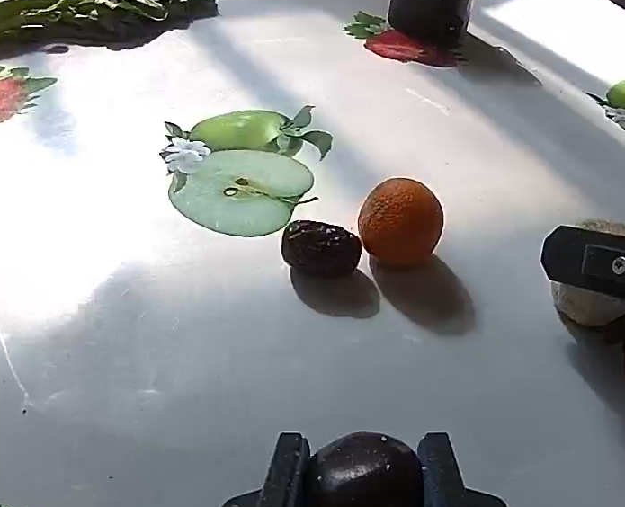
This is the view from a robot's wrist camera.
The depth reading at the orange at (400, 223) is 183 mm.
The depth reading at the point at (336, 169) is 239 mm.
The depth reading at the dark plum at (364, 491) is 102 mm.
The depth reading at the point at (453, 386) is 165 mm.
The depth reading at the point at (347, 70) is 308 mm.
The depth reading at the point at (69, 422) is 147 mm.
